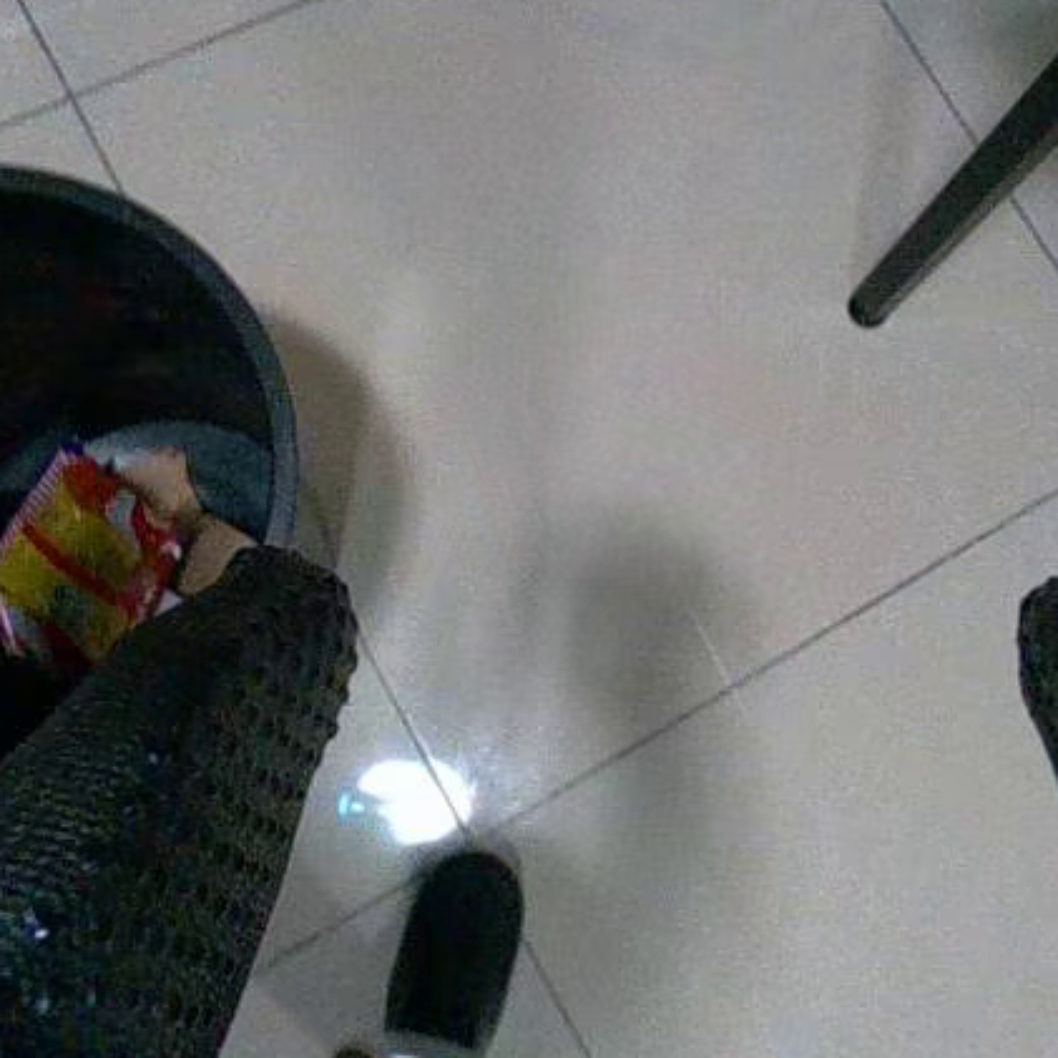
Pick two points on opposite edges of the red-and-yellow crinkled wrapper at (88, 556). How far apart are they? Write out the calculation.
True size ~ 10.7 cm
Opposite edges: (26, 654), (131, 489)
Apparent size = sqrt((131 - 26)**2 + (654 - 489)**2) = 196 px
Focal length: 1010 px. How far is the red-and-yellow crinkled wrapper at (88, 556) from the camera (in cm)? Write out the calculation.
Depth = focal length * true size / apparent size = 1010 * 10.7 / 196 = 55.1 cm
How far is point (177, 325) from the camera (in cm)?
49.2
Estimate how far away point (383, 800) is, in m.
0.61
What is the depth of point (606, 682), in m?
0.63
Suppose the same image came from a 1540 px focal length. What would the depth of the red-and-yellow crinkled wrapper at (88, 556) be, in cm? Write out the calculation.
Depth = focal length * true size / apparent size = 1540 * 10.7 / 196 = 84.1 cm
